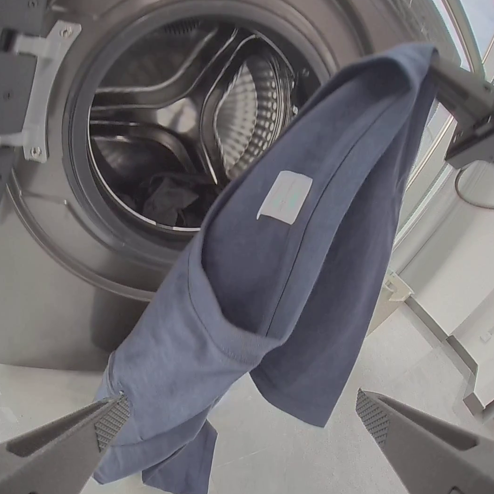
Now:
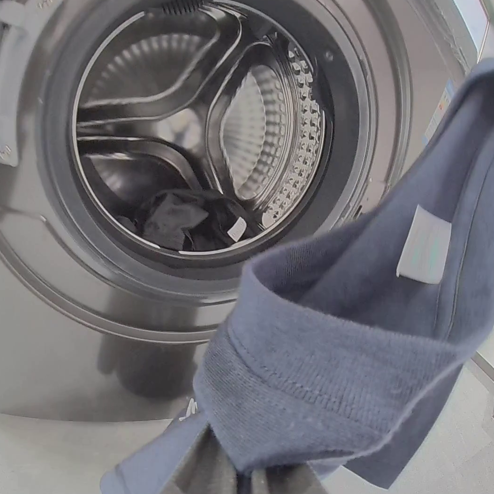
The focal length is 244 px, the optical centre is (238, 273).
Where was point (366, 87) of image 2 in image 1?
hidden
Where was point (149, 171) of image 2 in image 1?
[147, 152]
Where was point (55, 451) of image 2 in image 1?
[59, 397]
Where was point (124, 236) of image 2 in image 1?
[128, 214]
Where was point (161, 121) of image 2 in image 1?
[161, 109]
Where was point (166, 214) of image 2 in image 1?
[163, 196]
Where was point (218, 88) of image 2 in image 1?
[215, 79]
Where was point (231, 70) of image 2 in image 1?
[227, 62]
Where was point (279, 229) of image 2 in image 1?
hidden
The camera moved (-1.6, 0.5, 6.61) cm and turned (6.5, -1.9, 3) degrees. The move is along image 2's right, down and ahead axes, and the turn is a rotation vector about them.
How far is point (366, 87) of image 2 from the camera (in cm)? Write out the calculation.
Match in image 1: hidden, so can't triangulate
Depth ≈ 19.7 cm
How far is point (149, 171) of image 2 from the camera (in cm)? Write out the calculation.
Match in image 1: (147, 152)
Lens distortion: too large to triangulate
Depth ≈ 43.6 cm
